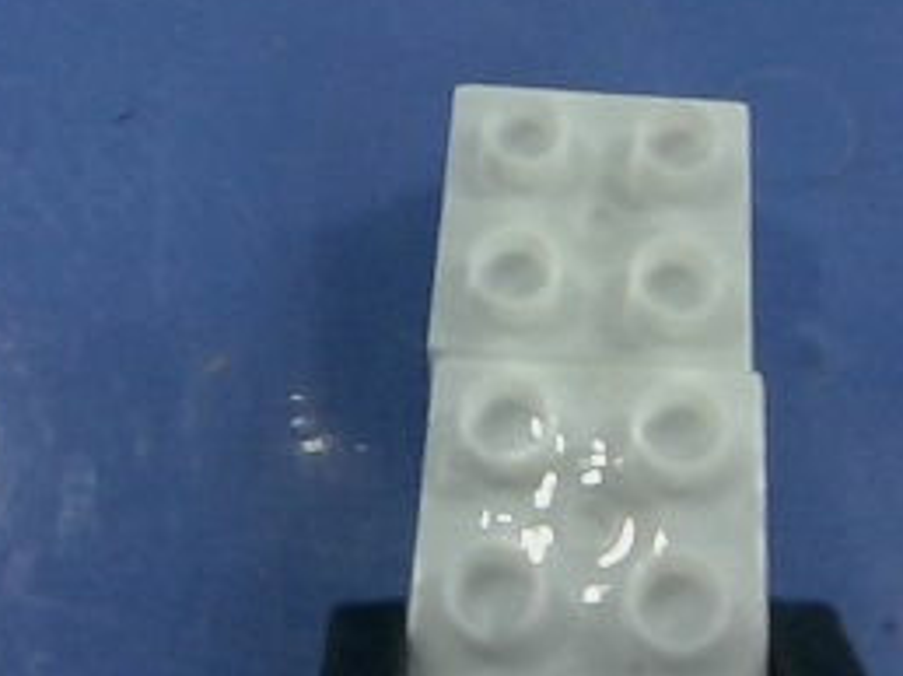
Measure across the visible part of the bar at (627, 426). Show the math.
Physical size ≈ 3.1 cm
Endpoints: (429, 412), (764, 436)
Size in pixels = √((764 - 429)² + (436 - 412)²) = 336 px
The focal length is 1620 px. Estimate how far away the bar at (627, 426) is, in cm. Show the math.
Depth = focal length · physical size / size in pixels = 1620 · 3.1 / 336 = 14.9 cm
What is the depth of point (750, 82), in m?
0.20
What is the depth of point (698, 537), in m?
0.15
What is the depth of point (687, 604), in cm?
14.3
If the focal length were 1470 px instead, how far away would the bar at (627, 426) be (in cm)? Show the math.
Depth = focal length · physical size / size in pixels = 1470 · 3.1 / 336 = 13.6 cm
